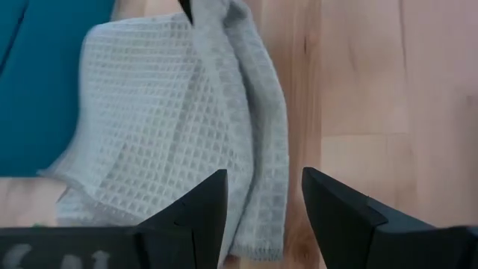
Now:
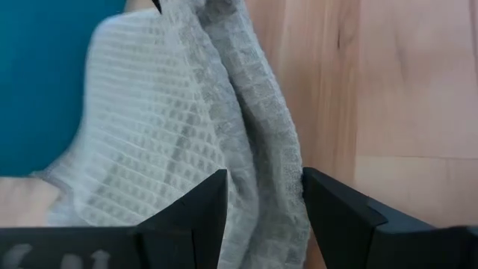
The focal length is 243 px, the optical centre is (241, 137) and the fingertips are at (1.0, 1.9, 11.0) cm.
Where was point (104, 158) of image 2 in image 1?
[108, 148]
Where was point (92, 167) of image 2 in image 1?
[100, 157]
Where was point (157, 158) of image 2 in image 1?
[159, 144]
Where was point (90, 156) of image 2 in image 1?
[94, 149]
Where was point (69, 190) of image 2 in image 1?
[77, 182]
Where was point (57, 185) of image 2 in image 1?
[63, 180]
